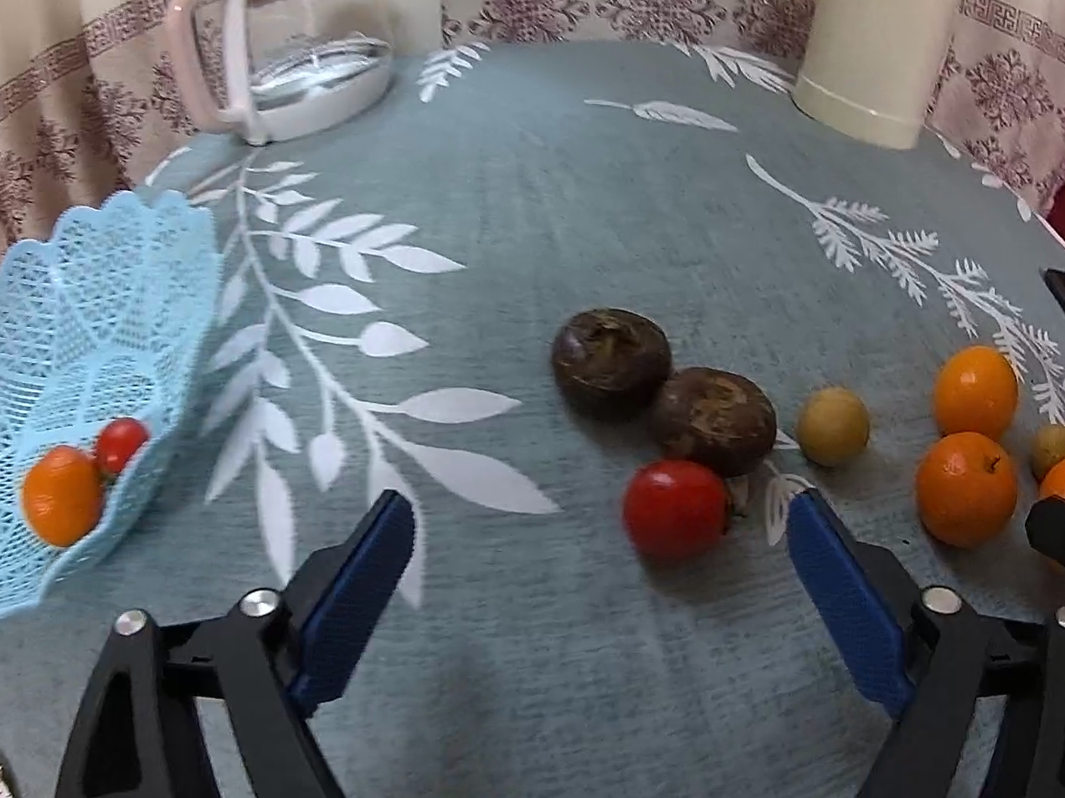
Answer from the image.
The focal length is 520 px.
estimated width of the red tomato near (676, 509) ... 29 millimetres
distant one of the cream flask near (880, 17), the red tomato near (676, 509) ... the cream flask
